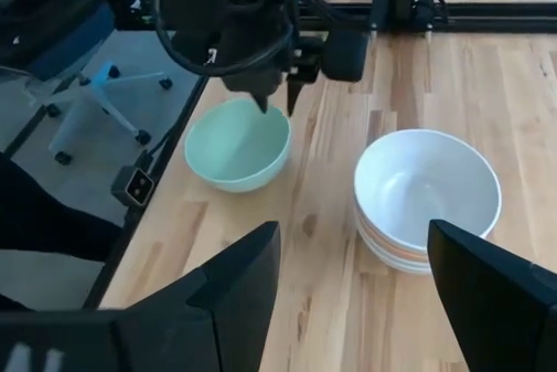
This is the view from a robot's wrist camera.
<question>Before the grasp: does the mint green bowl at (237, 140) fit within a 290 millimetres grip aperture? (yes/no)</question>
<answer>yes</answer>
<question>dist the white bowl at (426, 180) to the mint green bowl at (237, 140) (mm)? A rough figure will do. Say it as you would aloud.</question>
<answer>two hundred ninety-nine millimetres</answer>
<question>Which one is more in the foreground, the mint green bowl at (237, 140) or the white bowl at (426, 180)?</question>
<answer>the white bowl</answer>
